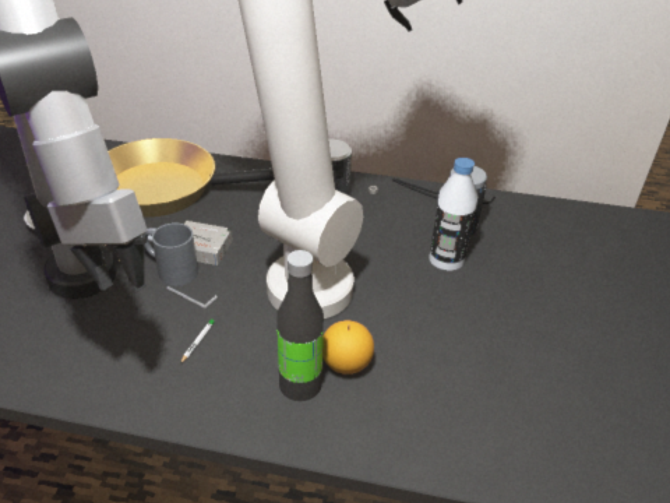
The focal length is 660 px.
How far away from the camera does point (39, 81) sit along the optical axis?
0.652 m

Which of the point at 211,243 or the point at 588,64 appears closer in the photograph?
the point at 211,243

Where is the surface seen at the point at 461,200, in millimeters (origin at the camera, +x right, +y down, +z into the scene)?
(198, -80, 1045)

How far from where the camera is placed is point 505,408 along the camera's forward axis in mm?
906

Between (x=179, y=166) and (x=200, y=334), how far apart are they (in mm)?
490

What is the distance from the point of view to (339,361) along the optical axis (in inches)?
35.60

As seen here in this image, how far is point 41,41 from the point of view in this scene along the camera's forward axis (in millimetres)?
651

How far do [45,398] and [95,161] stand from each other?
0.381 m

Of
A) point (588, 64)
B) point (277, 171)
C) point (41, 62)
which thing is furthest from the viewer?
point (588, 64)

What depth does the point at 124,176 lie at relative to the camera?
1320 millimetres

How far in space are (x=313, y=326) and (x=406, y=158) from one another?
3.024ft

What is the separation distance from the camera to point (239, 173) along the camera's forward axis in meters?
1.249

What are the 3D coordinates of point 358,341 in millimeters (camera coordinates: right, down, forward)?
(31, 124, 905)

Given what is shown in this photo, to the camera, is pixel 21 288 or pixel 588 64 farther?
pixel 588 64

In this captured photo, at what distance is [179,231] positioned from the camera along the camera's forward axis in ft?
3.556

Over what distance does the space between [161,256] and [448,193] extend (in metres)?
0.467

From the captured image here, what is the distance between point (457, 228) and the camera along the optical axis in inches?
42.36

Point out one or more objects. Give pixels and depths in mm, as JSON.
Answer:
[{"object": "pan", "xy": [170, 173], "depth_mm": 1333}, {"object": "bottle", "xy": [454, 217], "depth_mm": 1063}, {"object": "box", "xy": [210, 242], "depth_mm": 1127}, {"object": "mug", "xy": [173, 259], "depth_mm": 1042}]
